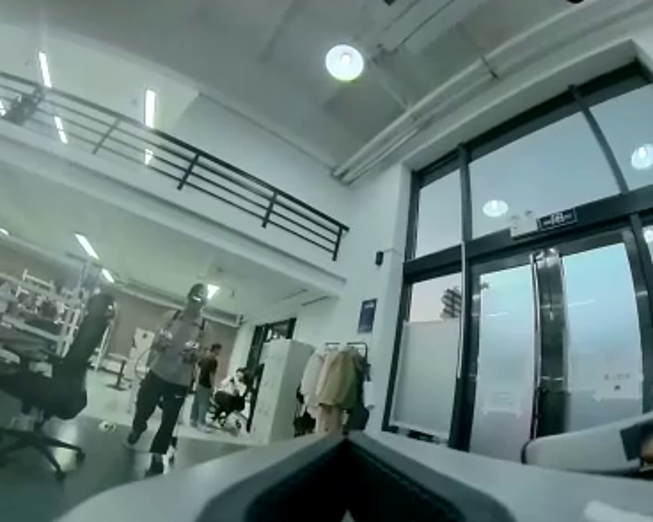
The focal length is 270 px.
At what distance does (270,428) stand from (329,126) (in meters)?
5.13

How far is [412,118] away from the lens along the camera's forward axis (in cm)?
347.5

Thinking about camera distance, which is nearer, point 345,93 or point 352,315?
point 352,315

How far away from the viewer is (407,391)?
103.47 inches

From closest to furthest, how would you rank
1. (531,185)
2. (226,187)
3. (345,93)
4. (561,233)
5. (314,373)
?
(561,233) < (531,185) < (314,373) < (226,187) < (345,93)

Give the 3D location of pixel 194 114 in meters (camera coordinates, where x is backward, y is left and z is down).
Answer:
(-3.695, 2.004, -2.268)

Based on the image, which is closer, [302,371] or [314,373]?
[314,373]

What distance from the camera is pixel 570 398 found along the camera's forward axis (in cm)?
132.7

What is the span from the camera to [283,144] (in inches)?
171.83

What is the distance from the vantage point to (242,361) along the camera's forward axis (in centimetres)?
691.2

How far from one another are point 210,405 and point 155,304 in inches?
140.64

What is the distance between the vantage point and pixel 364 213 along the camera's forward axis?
4.24m

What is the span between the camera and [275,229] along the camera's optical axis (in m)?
3.89

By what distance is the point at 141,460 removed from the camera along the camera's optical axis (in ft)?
4.96

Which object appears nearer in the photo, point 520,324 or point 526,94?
point 520,324

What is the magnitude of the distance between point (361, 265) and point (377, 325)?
1.05m

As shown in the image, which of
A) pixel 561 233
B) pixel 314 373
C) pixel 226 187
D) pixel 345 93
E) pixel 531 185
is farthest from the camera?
pixel 345 93

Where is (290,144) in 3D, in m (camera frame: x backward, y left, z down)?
(-4.419, 0.619, -1.978)

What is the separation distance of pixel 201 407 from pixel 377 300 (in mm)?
3266

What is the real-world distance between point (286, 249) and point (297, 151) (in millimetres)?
1958

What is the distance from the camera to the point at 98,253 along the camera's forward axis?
438.3 centimetres

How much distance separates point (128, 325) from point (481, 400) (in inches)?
289.42

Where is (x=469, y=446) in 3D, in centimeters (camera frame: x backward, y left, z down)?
(-178.7, -123.7, 158.0)
